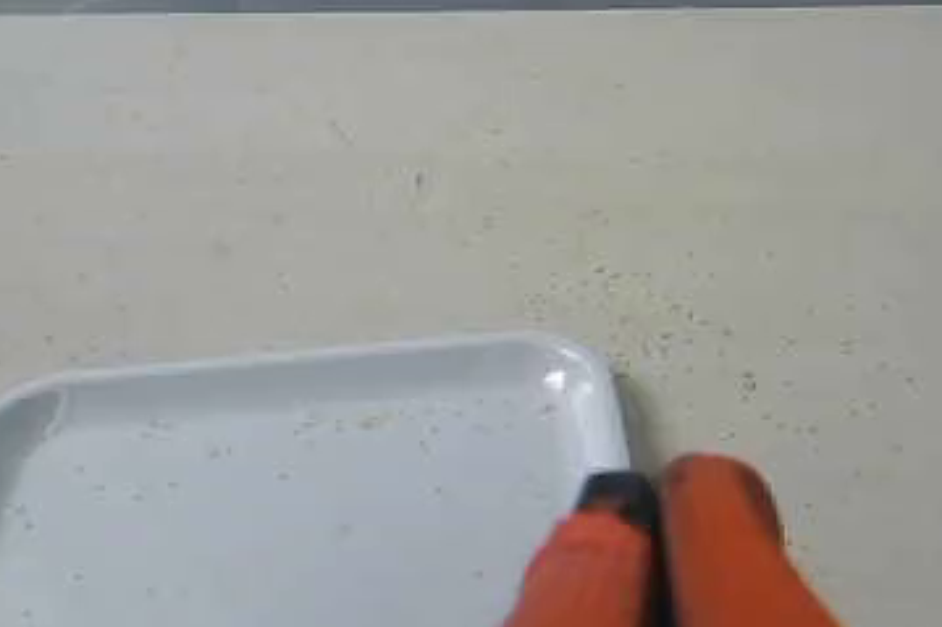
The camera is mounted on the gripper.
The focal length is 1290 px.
The gripper's remaining advance to be level with the tray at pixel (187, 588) is 7.7in.
In image space, the end effector points at the tray after moving down.
In the left-right direction, the tray is displaced from the claw by 4.9in left.
